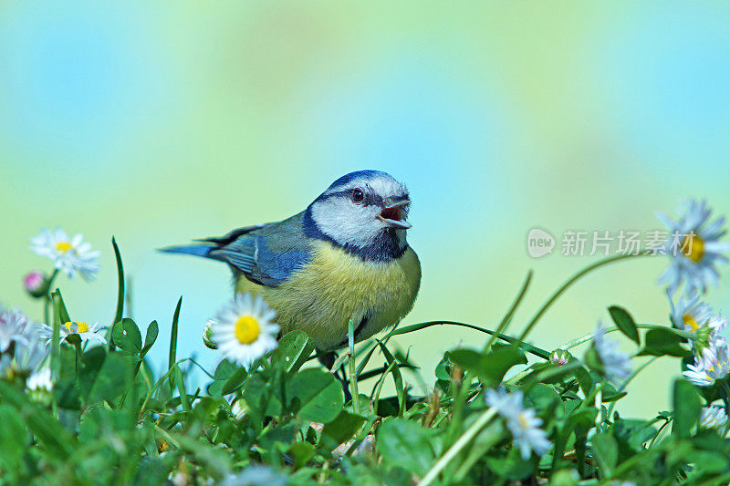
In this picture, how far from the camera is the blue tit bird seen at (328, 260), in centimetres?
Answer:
34.5 centimetres
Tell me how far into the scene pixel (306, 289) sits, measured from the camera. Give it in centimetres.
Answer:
33.8 centimetres
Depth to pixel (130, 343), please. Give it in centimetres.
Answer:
28.0 centimetres
